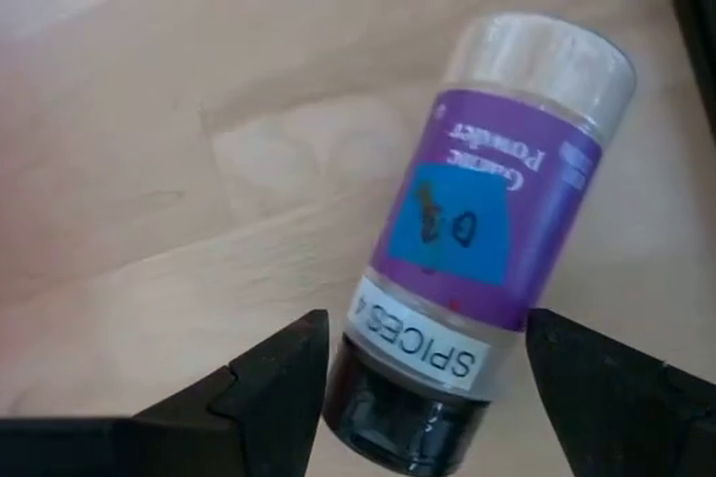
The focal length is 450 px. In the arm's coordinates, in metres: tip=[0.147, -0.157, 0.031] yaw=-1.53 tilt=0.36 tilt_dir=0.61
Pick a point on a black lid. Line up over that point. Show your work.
Black lid: pixel (406, 425)
Where the gripper would land: (426, 327)
Offset right in the image ≈ -0.004 m
Offset up in the image ≈ -0.021 m
Image right, in the arm's axes = (cos(yaw), sin(yaw)) = (cos(-1.53), sin(-1.53)) = (0.041, -0.999)
Image up, in the arm's axes = (-sin(yaw), cos(yaw)) = (0.999, 0.041)
Move = offset right * image right + offset up * image up = -0.004 * (0.041, -0.999) + (-0.021) * (0.999, 0.041) = (-0.021, 0.003) m
Target = tip + move = (0.147, -0.157) + (-0.021, 0.003) = (0.126, -0.154) m
Length of the move = sqrt((-0.021)^2 + 0.003^2) = 0.021 m
Lined up already (within 0.02 m)? 0.021 >= 0.02, so no
